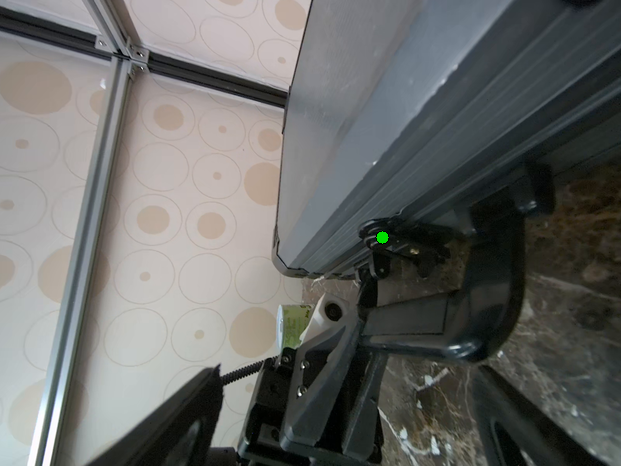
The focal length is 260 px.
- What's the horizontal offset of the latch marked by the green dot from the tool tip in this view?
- 18 millimeters right
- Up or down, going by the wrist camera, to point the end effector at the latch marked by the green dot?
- up
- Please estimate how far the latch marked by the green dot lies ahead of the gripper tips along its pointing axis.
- 56 millimeters
